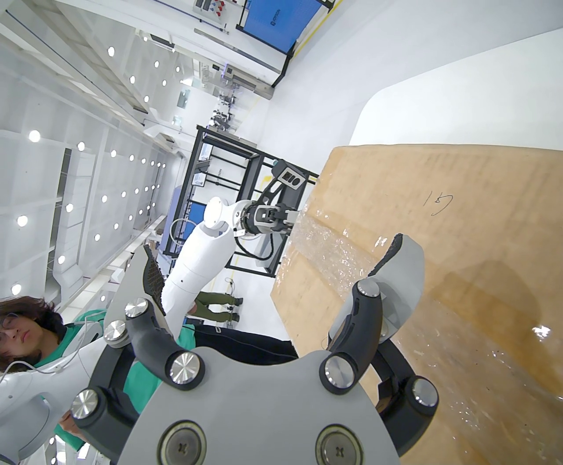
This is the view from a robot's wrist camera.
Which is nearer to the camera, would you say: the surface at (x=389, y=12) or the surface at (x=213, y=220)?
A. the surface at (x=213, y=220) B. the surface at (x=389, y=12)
A.
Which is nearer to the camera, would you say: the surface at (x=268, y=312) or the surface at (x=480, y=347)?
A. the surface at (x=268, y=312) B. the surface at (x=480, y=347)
B.
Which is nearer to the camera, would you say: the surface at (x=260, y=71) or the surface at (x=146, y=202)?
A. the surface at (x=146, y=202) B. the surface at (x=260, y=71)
B.
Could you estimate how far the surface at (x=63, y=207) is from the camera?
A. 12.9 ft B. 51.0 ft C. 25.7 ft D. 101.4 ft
A.
